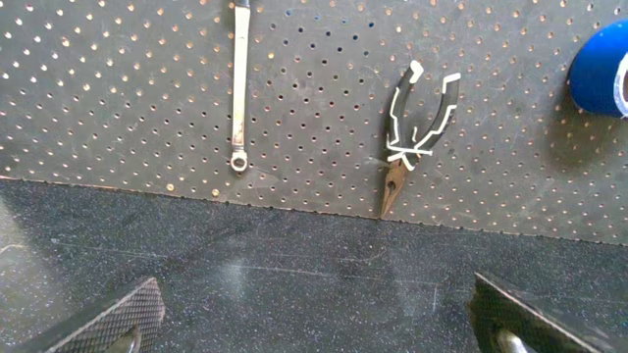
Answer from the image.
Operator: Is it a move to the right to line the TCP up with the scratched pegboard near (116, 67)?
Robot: No.
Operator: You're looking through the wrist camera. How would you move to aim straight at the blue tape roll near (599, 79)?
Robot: Right 24.7 cm / up 2.6 cm.
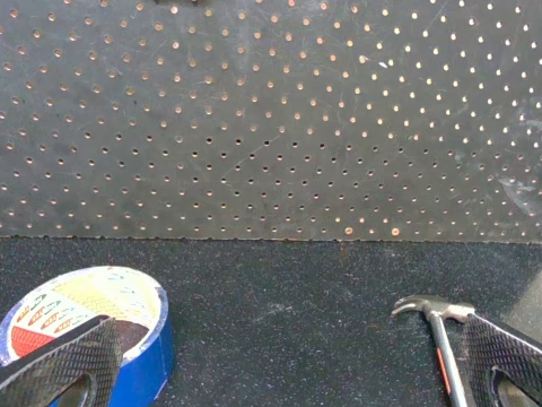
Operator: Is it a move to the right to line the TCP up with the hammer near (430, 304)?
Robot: Yes.
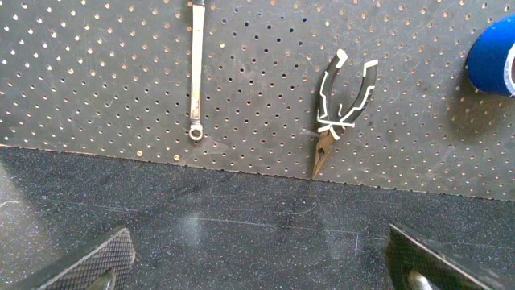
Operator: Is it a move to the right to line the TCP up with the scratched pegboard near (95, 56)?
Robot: No.
